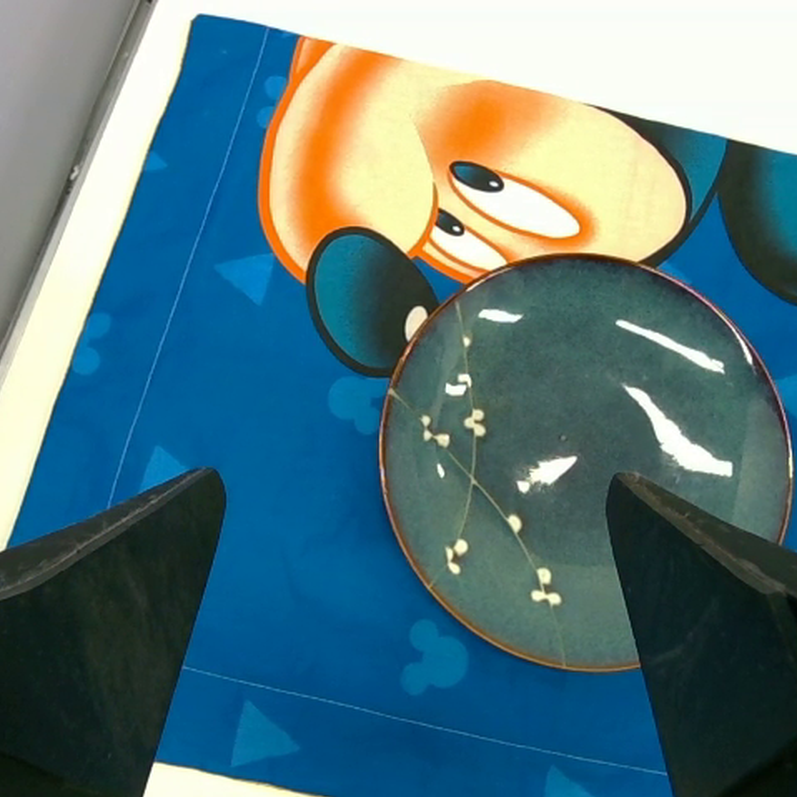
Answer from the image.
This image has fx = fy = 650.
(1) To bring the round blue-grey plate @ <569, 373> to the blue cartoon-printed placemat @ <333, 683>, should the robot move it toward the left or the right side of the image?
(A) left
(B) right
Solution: A
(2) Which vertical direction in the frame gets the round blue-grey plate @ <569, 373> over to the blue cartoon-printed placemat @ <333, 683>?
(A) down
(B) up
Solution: A
